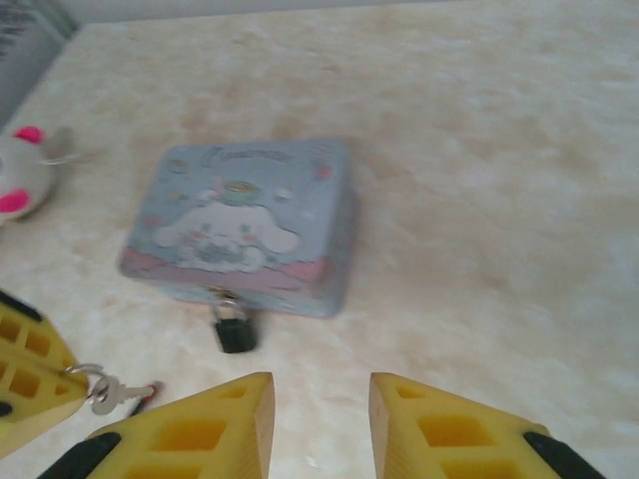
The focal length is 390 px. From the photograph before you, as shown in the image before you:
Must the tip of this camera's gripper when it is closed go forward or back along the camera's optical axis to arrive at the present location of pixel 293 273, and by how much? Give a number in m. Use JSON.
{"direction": "forward", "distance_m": 0.176}

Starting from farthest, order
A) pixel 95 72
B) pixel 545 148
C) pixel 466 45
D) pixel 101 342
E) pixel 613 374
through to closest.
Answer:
1. pixel 95 72
2. pixel 466 45
3. pixel 101 342
4. pixel 545 148
5. pixel 613 374

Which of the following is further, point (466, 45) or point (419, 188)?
point (466, 45)

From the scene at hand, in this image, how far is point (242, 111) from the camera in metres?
0.472

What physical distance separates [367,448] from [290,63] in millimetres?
432

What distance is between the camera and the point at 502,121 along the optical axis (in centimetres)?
36.8

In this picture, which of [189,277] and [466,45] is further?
[466,45]

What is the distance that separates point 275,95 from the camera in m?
0.469

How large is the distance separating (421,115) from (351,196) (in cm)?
13.3

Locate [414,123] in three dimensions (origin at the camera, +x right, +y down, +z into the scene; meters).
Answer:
(0.096, -0.121, 0.394)

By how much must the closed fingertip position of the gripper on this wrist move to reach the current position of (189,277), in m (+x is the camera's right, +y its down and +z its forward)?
(-0.098, -0.010, 0.198)

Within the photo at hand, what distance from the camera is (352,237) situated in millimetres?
348

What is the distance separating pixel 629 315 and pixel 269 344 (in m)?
0.267

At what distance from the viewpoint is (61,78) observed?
62.6cm

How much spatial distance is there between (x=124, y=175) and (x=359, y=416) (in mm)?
391

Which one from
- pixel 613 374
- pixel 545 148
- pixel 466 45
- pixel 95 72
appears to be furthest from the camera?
pixel 95 72

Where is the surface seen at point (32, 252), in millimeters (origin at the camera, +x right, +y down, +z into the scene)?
(-339, 11, 459)

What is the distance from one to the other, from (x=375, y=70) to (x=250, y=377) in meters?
0.430

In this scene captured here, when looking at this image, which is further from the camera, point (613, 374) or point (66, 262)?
point (66, 262)

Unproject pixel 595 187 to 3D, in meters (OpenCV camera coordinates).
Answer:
(0.224, -0.046, 0.316)

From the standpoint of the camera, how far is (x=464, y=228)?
1.084 ft

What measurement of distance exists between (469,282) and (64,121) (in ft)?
1.945

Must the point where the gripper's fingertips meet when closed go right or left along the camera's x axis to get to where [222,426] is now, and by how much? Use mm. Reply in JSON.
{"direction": "left", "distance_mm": 18}

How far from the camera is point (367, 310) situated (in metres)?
0.321

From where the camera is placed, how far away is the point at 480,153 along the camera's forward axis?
14.11 inches

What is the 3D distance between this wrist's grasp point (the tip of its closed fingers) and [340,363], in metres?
0.223

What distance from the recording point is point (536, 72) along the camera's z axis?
382mm
